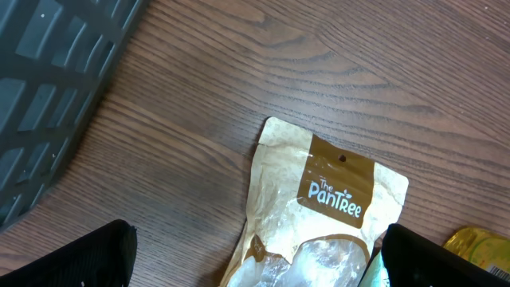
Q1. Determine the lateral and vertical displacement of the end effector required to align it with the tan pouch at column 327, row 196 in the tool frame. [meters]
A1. Right: 0.060 meters, down: 0.062 meters

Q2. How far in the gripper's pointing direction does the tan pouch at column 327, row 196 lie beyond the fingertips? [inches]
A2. 4.1 inches

